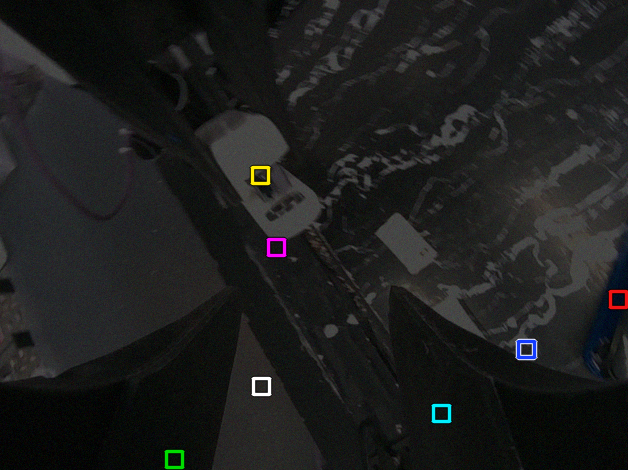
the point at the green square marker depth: 0.081 meters
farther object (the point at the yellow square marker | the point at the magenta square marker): the point at the magenta square marker
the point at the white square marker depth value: 0.474 meters
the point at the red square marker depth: 0.317 meters
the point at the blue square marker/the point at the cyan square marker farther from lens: the point at the blue square marker
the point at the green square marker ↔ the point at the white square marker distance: 0.417 meters
